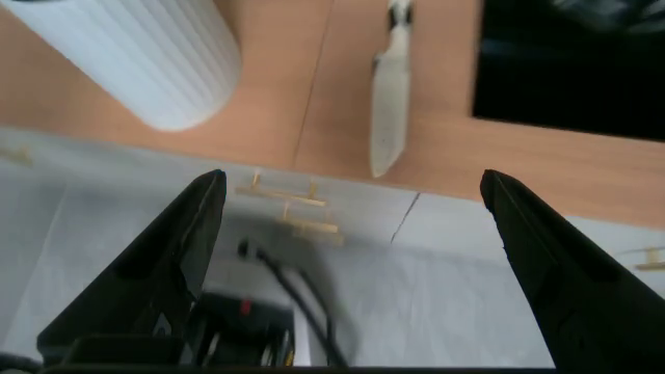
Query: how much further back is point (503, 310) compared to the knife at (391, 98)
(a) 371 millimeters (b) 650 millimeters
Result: b
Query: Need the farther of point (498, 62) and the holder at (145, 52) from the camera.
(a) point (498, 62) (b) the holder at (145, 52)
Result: a
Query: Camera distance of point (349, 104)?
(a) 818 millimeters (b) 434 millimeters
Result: b
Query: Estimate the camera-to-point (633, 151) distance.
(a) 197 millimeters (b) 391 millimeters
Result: b
